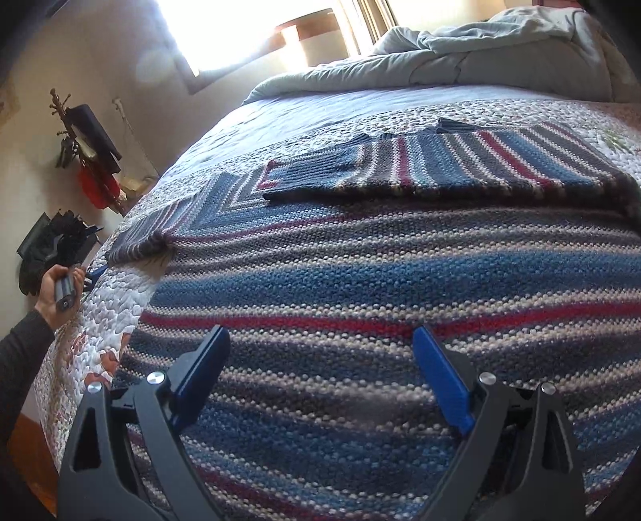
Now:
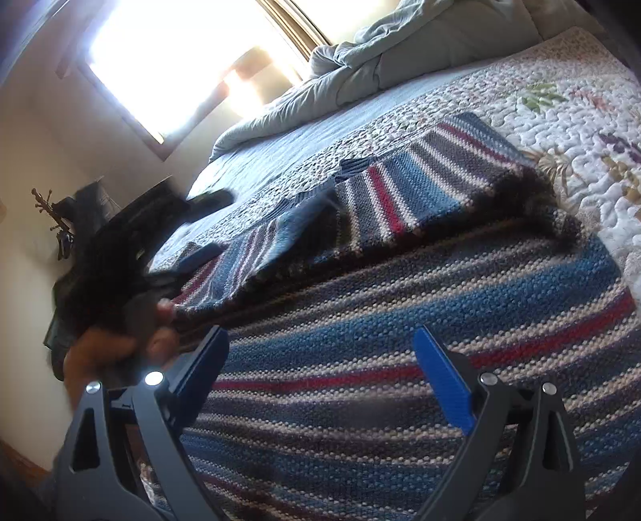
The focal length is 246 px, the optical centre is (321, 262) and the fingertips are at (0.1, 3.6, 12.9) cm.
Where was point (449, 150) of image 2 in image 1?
[565, 144]
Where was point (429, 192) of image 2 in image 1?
[545, 167]
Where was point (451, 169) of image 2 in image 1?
[571, 157]
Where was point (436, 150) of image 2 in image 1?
[549, 140]
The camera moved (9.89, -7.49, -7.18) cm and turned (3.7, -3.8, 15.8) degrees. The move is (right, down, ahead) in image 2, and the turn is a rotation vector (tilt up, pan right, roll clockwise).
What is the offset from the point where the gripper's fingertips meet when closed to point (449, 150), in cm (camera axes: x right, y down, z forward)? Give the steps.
In image 1: (565, 144)
Lens distortion: too large to triangulate
Estimated depth ≈ 20.4 cm
Right of the camera ≈ 12.8 cm
Down from the camera ≈ -11.2 cm
From the fingertips = (right, down, depth) - fingertips = (12.8, -11.2, 20.4) - (0.1, 3.6, 12.9) = (12.7, -14.8, 7.5) cm
Would closing now pinch that exact spot? no
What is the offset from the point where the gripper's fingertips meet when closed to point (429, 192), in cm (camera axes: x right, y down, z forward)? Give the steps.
In image 1: (545, 167)
Lens distortion: too large to triangulate
Estimated depth ≈ 20.1 cm
Right of the camera ≈ 9.7 cm
Down from the camera ≈ -6.4 cm
From the fingertips = (right, down, depth) - fingertips = (9.7, -6.4, 20.1) - (0.1, 3.6, 12.9) = (9.6, -10.0, 7.2) cm
Would closing now pinch that exact spot? no
